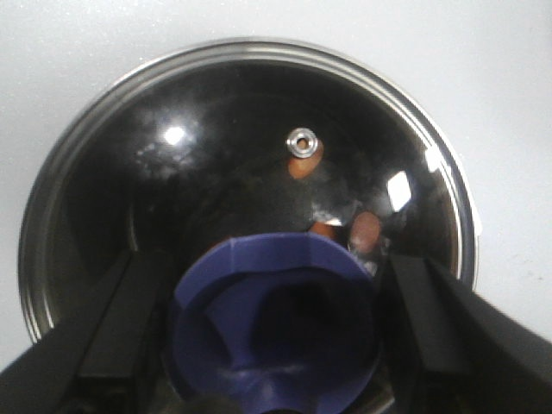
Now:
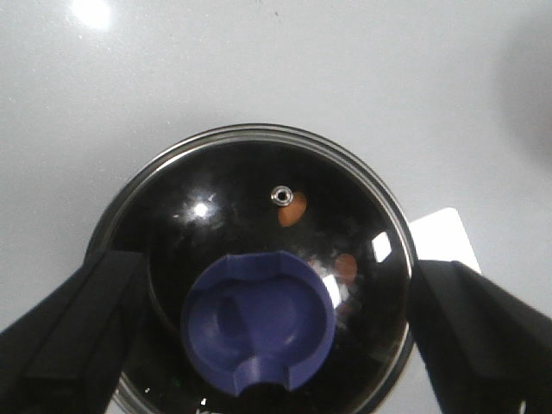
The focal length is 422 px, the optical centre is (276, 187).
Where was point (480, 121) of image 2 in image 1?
[540, 51]
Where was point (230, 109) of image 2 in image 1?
[226, 26]
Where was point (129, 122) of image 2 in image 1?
[94, 41]
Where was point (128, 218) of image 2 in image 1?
[83, 167]
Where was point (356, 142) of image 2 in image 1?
[385, 75]
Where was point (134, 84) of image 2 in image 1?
out of view
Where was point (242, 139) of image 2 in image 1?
[244, 57]
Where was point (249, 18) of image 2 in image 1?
out of view
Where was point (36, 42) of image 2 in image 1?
out of view
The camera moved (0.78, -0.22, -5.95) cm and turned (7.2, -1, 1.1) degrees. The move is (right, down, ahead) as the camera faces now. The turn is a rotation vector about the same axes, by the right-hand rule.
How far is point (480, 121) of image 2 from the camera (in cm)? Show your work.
Same point in image 1: (540, 51)
Lens distortion: small
Without the rotation = (540, 51) rotated by (-7.2, 1, -1.1) degrees = (539, 101)
Parallax in x = 539 - 480 = 59 px
Pixels from centre = 539 - 276 = 263 px
Depth = (focal length · move right - pixels from centre · move ahead) / parallax = (422 · 0.78 - 263 · (-5.95)) / 59 = (329.16 - (-1564.85)) / 59 = 1894.01 / 59 = 32.1 cm
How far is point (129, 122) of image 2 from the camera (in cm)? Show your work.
Same point in image 1: (94, 41)
Lens distortion: small
Without the rotation = (94, 41) rotated by (-7.2, 1, -1.1) degrees = (106, 102)
Parallax in x = 106 - 129 = -23 px
Pixels from centre = 106 - 276 = -170 px
Depth = (focal length · move right - pixels from centre · move ahead) / parallax = (422 · 0.78 - (-170) · (-5.95)) / (-23) = (329.16 - 1011.5) / (-23) = -682.34 / (-23) = 29.7 cm
